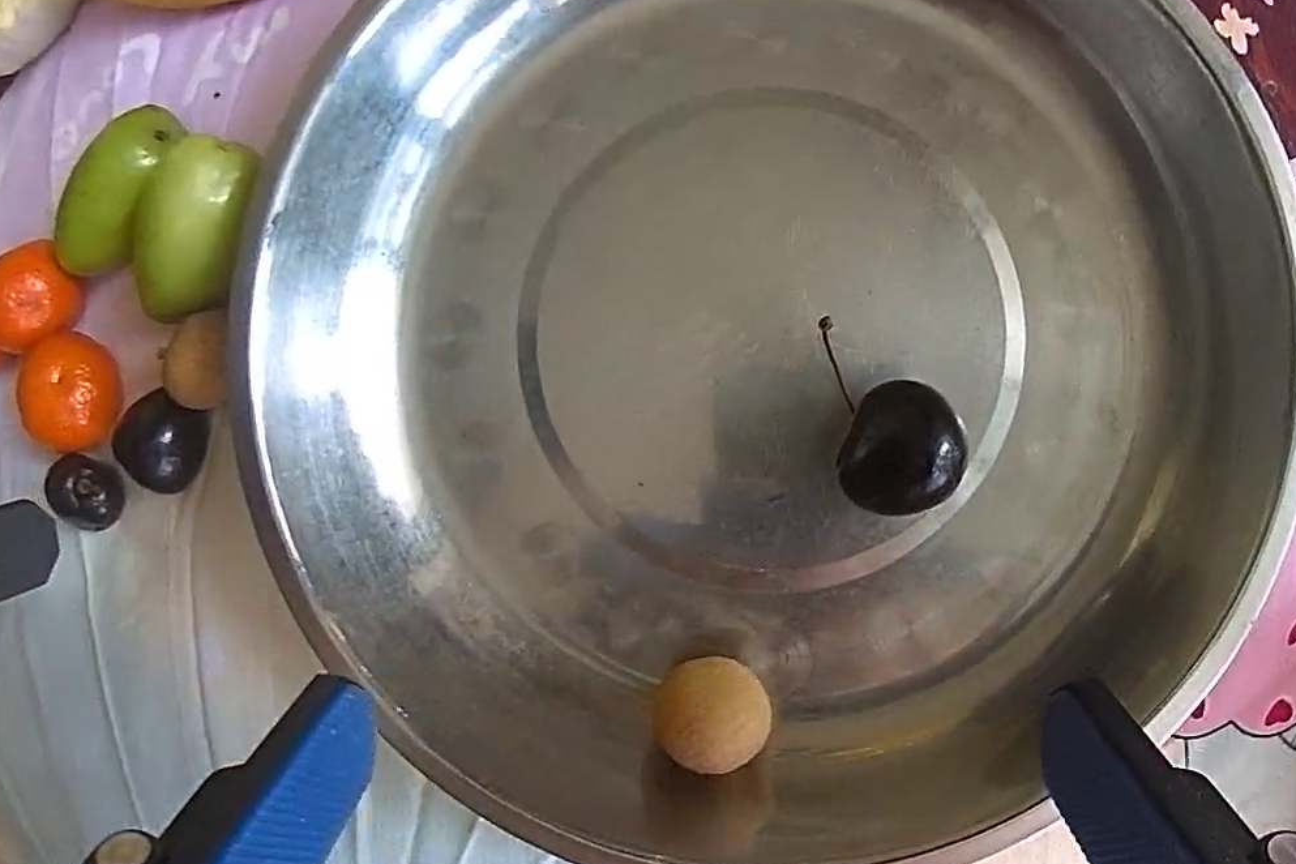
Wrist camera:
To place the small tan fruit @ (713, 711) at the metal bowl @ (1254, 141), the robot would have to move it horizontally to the right in the image.
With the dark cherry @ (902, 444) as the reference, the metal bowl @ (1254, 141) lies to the right in the picture.
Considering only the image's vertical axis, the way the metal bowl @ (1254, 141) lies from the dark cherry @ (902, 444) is up.
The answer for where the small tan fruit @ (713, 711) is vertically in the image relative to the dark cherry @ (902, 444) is down.
